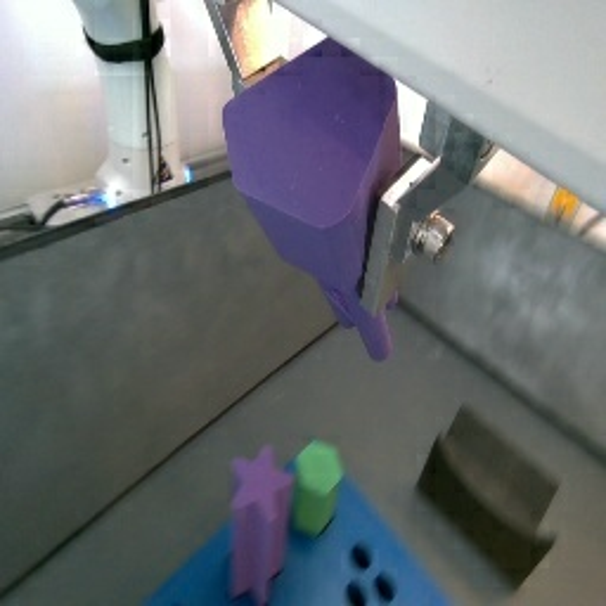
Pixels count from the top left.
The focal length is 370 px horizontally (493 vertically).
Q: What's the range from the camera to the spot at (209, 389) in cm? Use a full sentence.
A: Along the camera's viewing axis, the spot at (209, 389) is 45.5cm out.
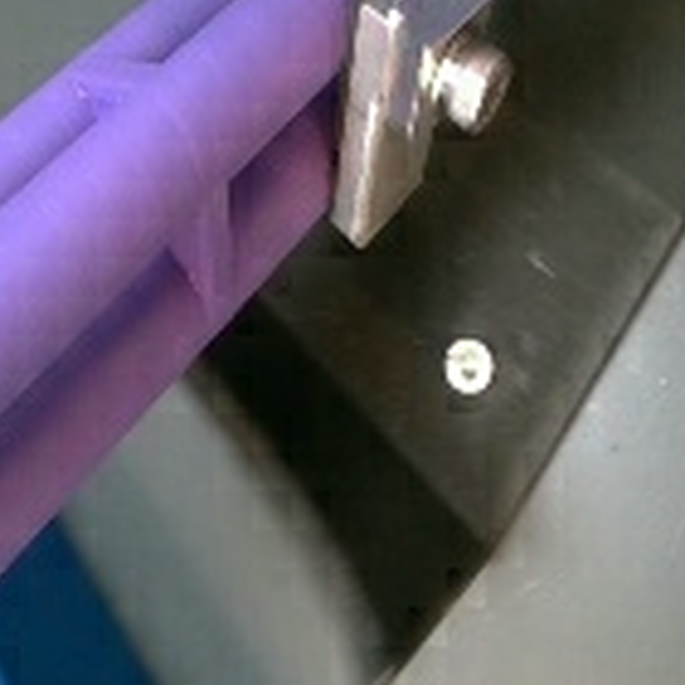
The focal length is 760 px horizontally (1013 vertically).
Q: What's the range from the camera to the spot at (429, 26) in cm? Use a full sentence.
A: Along the camera's viewing axis, the spot at (429, 26) is 10.8cm out.
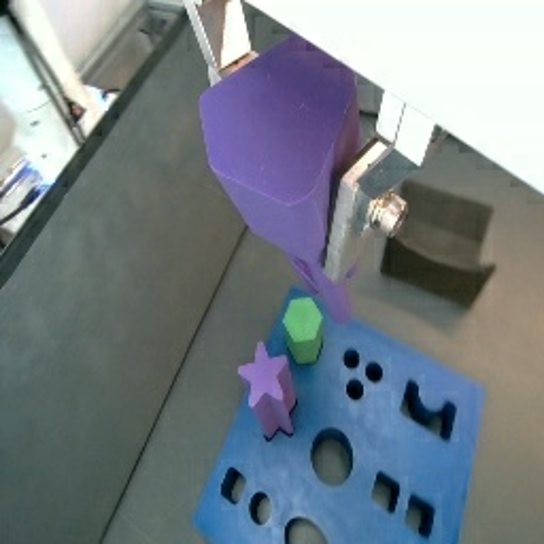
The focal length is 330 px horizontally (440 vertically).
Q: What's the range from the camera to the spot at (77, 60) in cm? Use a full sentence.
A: Along the camera's viewing axis, the spot at (77, 60) is 81.8cm out.
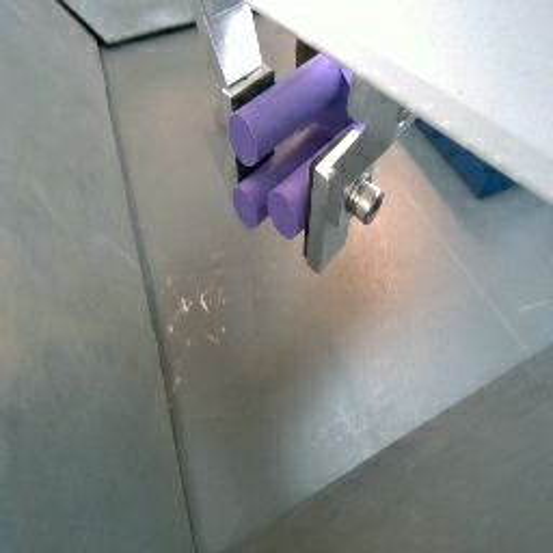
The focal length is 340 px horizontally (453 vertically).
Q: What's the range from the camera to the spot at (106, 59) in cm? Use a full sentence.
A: Along the camera's viewing axis, the spot at (106, 59) is 45.3cm out.
